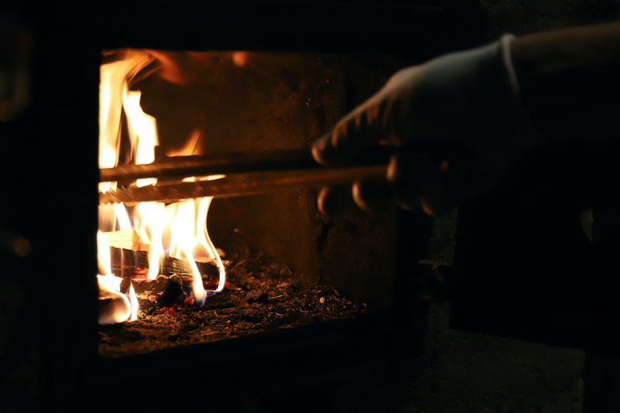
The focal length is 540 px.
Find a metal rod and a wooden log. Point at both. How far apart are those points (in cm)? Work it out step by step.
Metal rod: at (243, 184), depth ≈ 50.1 cm
Wooden log: at (167, 264), depth ≈ 69.1 cm
Gap in the image plane ≈ 15.4 cm
Depth gap = 69.1 - 50.1 = 19.0 cm
Total distance = √(gap in the image plane² + depth gap²) = √(15.4² + 19.0²) = 24.5 cm
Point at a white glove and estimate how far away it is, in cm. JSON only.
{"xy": [438, 131], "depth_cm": 45.9}
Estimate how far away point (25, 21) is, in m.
0.437
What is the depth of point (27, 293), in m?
0.446
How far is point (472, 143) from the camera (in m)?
0.460
